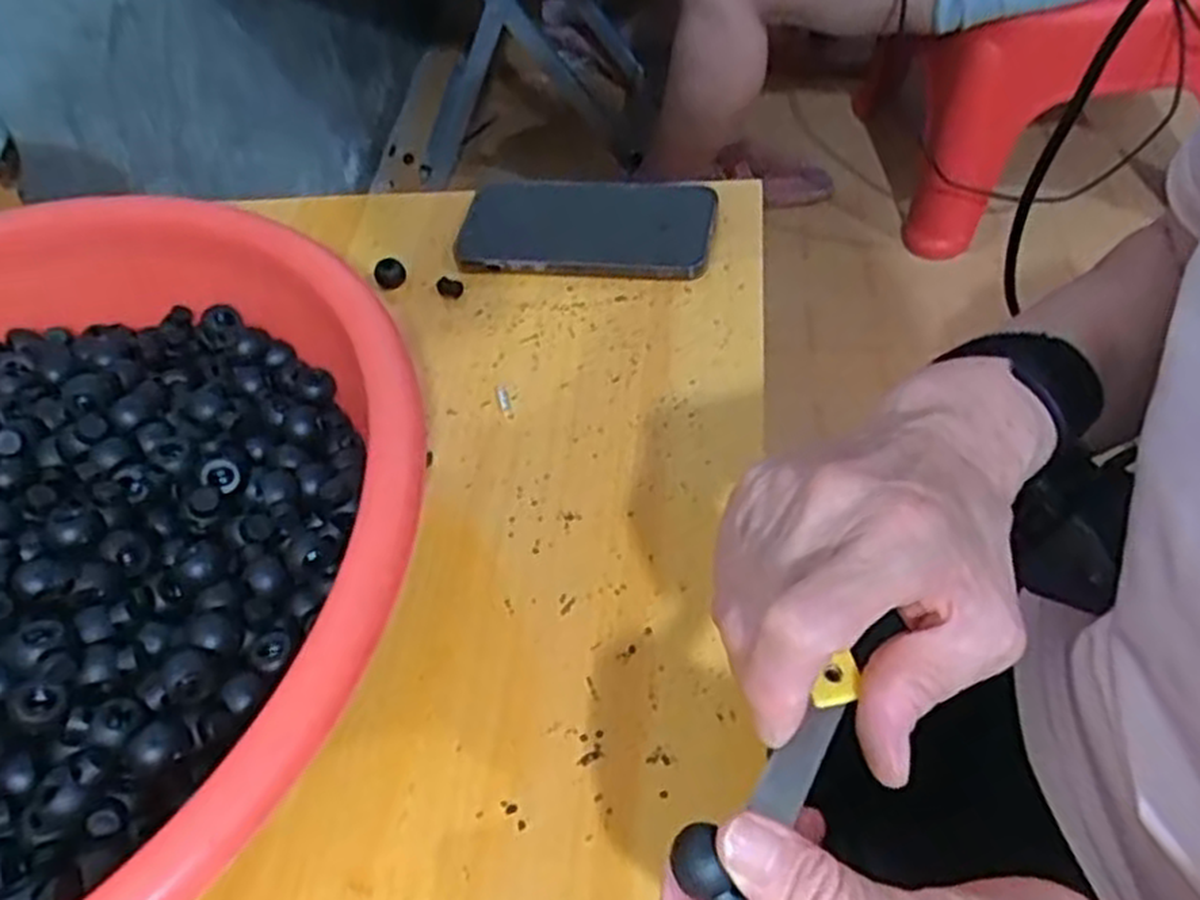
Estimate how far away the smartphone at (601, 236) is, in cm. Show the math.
Opposite edges: (460, 226), (713, 233)
Real size parallel to the image plane ≈ 14.5 cm
Size in pixels = √((713 - 460)² + (233 - 226)²) = 253 px
Focal length ≈ 900 px
Distance from the camera = focal length × real size / size in pixels = 900 × 14.5 / 253 = 51.6 cm
